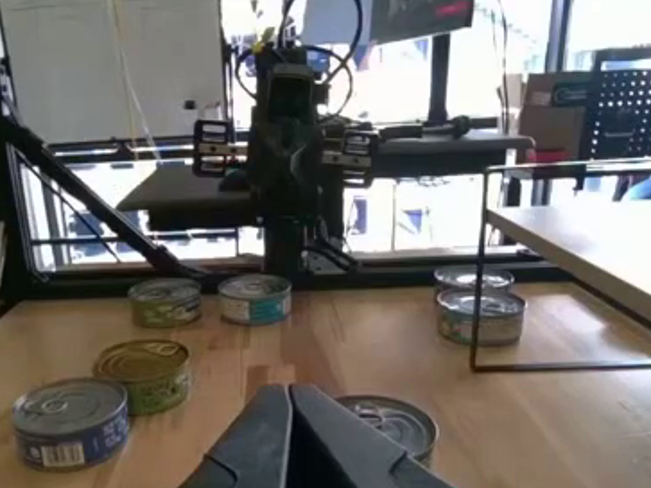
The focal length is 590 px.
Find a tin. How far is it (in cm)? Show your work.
Pixel: (253, 295)
Edge pixels: (219, 299), (291, 299)
Size in pixels = 291 - 219 = 72 px
Actual size ≈ 8.1 cm
Depth = focal length · actual size / size in pixels = 590 · 8.1 / 72 = 66.4 cm
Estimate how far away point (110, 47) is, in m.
2.713
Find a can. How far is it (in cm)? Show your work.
Pixel: (70, 415)
Edge pixels: (13, 424), (128, 424)
Size in pixels = 128 - 13 = 115 px
Actual size ≈ 8.0 cm
Depth = focal length · actual size / size in pixels = 590 · 8.0 / 115 = 41.0 cm
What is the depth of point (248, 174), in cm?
56.5
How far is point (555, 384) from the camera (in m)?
0.489
